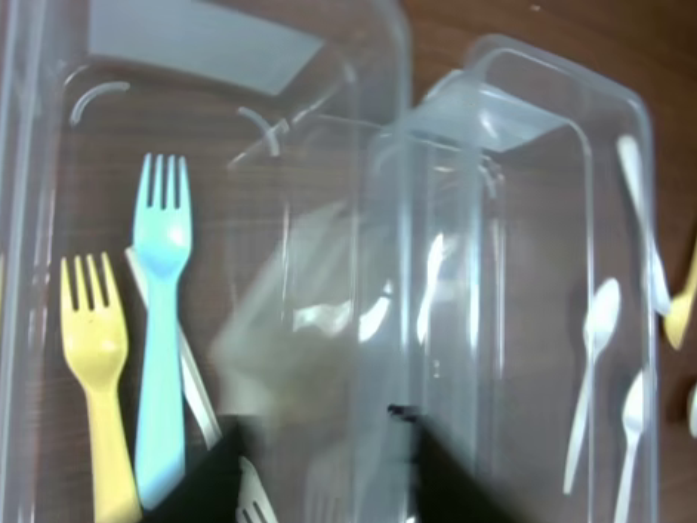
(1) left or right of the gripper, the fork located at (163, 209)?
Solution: left
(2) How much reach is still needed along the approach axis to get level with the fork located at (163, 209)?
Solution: around 0.142 m
